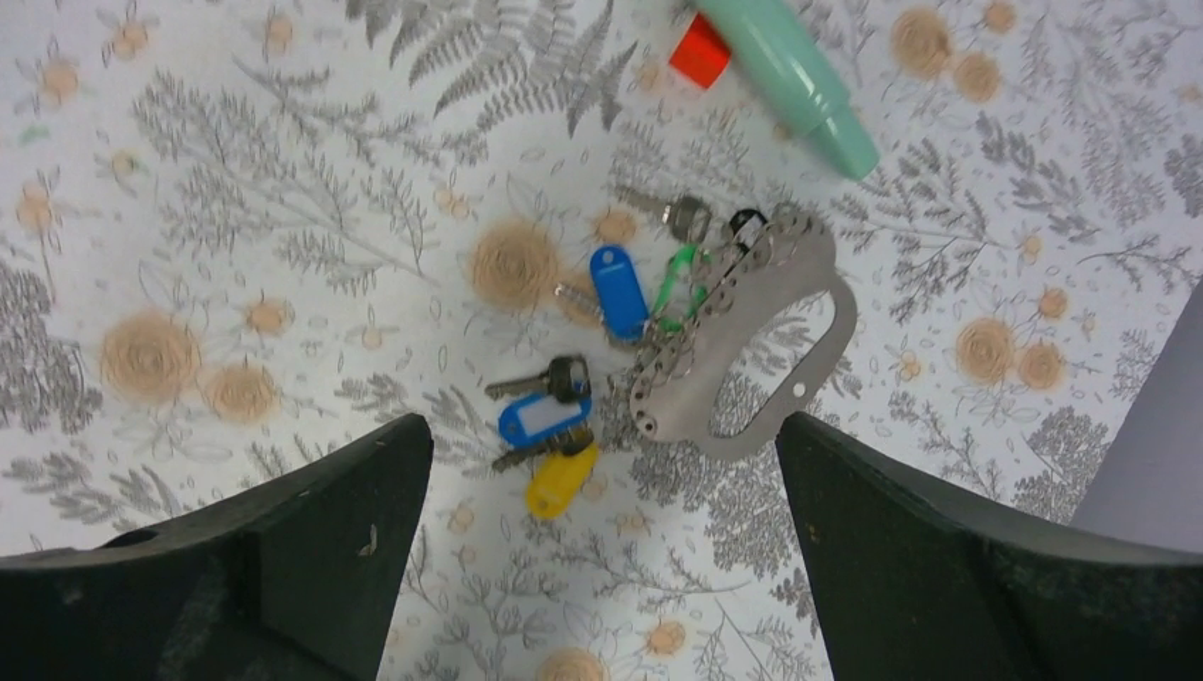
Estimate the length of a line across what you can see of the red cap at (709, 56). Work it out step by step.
True size: about 2.5 cm
Opposite edges: (682, 38), (724, 67)
Size in pixels = sqrt((724 - 682)^2 + (67 - 38)^2) = 51 px
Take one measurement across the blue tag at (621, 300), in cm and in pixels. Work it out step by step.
True size: about 5.1 cm
Opposite edges: (603, 247), (635, 341)
Size in pixels = sqrt((635 - 603)^2 + (341 - 247)^2) = 99 px
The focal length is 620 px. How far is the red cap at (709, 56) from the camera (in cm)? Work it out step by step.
Distance from the camera = focal length * true size / size in pixels = 620 * 2.5 / 51 = 30.4 cm
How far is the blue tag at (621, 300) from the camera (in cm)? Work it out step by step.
Distance from the camera = focal length * true size / size in pixels = 620 * 5.1 / 99 = 31.9 cm
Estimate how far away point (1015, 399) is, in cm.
36.8
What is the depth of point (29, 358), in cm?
27.0
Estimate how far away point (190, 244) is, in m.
0.281
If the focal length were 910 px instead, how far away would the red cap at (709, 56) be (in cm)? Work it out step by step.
Distance from the camera = focal length * true size / size in pixels = 910 * 2.5 / 51 = 44.6 cm
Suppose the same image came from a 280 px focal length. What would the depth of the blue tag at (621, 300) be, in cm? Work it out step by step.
Distance from the camera = focal length * true size / size in pixels = 280 * 5.1 / 99 = 14.4 cm
